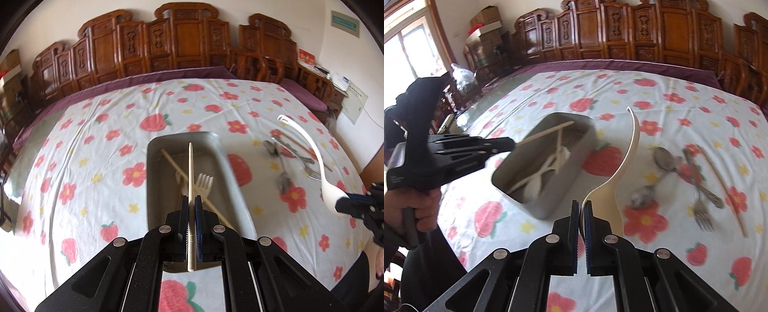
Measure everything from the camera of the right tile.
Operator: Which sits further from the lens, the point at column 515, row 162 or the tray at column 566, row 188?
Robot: point at column 515, row 162
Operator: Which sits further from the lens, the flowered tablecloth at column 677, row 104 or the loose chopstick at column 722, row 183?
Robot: flowered tablecloth
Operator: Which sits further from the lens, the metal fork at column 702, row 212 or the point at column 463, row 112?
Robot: point at column 463, row 112
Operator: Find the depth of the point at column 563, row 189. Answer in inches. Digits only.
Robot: 10.5
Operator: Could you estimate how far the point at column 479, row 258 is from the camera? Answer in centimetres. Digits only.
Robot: 21.6
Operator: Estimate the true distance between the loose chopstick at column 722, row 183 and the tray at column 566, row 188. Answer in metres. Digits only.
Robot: 0.284
